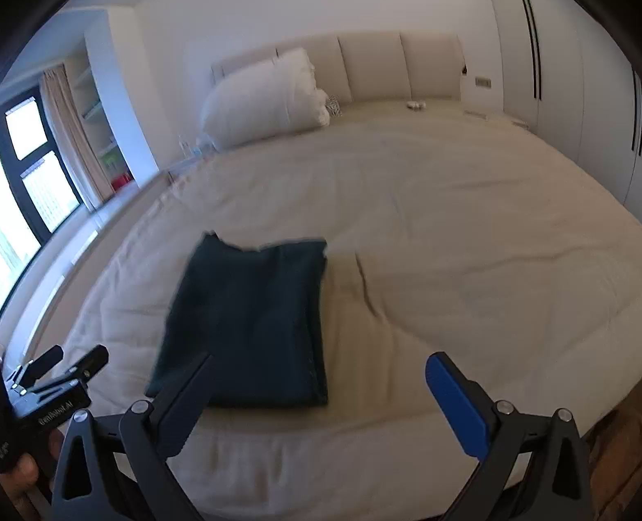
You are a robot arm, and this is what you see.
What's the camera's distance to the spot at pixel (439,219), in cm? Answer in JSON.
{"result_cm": 40.6}
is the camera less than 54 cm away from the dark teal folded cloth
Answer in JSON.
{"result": true}
